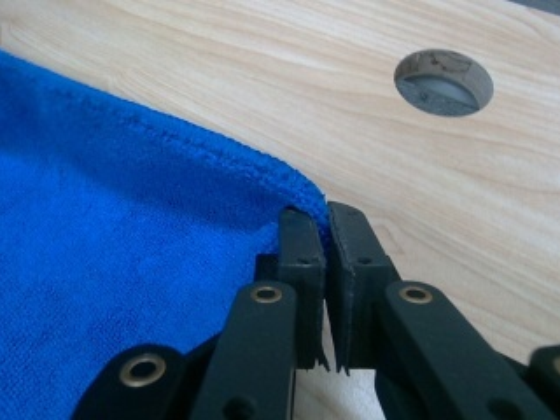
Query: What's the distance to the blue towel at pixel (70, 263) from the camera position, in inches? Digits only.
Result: 5.9
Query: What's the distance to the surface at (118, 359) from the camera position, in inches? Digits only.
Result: 2.3
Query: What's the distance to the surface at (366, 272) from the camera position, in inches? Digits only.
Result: 2.9
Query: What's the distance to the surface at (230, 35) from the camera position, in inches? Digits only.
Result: 8.7
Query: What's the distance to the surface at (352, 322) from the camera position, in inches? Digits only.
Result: 3.0
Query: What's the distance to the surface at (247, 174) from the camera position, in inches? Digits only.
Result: 4.6
